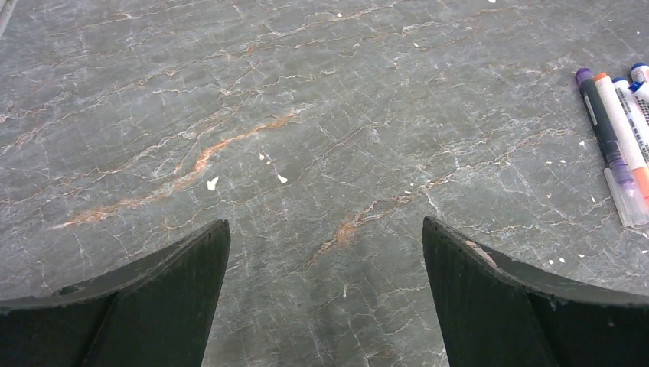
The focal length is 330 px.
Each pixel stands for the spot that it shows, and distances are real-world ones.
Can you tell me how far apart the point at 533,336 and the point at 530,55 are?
30.1cm

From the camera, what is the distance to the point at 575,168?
0.772 feet

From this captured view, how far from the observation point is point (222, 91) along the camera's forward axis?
0.265m

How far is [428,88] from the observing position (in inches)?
10.66

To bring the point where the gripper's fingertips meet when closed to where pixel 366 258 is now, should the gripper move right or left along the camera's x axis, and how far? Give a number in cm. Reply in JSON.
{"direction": "right", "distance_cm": 2.4}

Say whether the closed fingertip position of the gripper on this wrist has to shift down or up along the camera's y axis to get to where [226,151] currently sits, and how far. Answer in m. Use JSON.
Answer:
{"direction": "up", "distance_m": 0.042}

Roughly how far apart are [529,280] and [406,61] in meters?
0.245

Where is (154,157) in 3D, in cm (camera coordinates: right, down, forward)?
(-12.4, -1.9, 23.4)

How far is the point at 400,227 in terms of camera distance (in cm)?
21.1

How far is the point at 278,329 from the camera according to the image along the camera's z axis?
181 mm

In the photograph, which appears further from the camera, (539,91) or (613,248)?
(539,91)

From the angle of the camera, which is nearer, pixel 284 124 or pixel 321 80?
pixel 284 124

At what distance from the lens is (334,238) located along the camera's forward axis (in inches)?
8.15

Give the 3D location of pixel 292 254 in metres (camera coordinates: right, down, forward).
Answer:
(-0.023, 0.043, 0.202)

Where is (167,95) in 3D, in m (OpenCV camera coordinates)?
(-0.129, -0.071, 0.262)

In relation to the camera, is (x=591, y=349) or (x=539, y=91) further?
(x=539, y=91)

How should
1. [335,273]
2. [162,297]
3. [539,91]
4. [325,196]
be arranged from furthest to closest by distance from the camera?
[539,91]
[325,196]
[335,273]
[162,297]

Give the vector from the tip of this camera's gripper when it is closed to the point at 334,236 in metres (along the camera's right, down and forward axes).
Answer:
(0.005, 0.014, 0.059)

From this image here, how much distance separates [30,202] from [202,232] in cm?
17.5

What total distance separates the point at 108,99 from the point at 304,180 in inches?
6.83

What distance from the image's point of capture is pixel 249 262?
0.653 ft

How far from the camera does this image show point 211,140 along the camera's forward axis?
24.2cm

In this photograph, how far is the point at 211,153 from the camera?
0.775ft

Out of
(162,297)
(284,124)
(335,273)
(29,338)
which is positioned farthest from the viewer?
(284,124)

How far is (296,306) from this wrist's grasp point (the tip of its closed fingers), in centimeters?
6.5

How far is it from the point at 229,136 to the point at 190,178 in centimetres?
4.2
